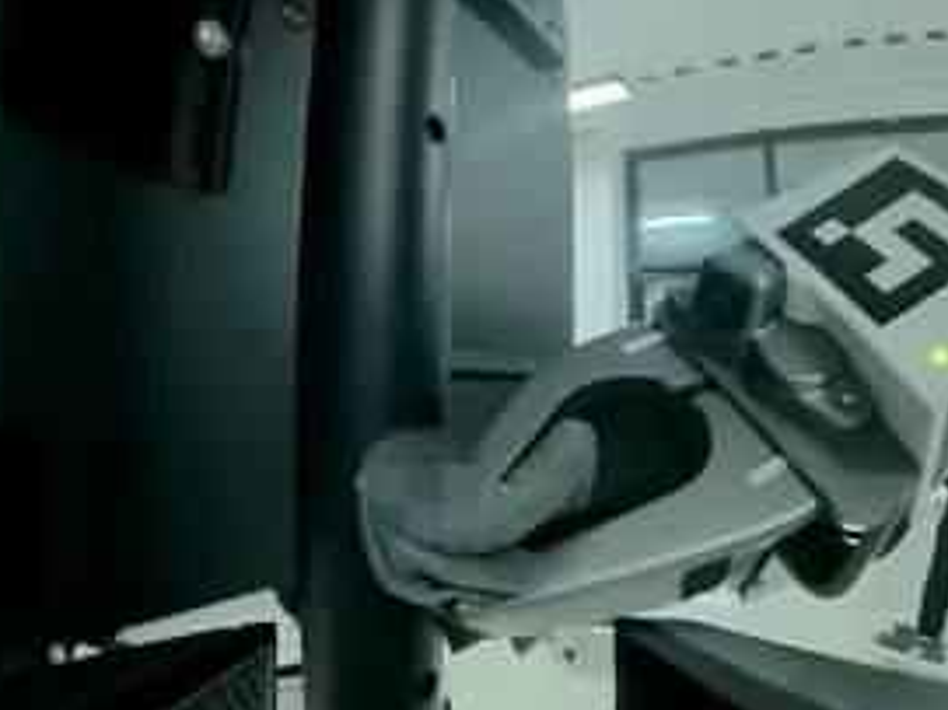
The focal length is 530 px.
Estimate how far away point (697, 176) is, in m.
3.343
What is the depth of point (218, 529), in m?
0.213
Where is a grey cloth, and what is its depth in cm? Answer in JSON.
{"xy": [439, 526], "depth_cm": 12.1}
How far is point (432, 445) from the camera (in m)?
0.137
